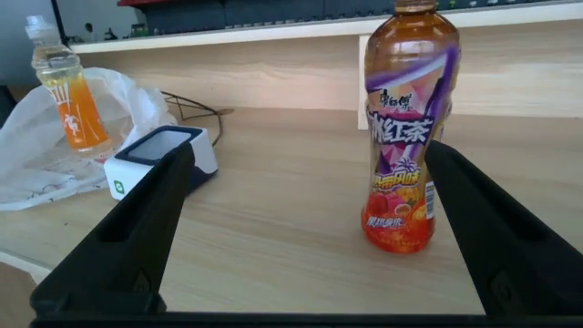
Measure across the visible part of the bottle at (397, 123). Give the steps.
Real size ≈ 5.2 cm
Edge pixels: (368, 119), (442, 130)
Size in the image = √((442 - 368)² + (130 - 119)²) = 75 px
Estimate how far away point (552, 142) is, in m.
0.414
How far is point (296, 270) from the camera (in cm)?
25.5
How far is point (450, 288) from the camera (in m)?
0.224
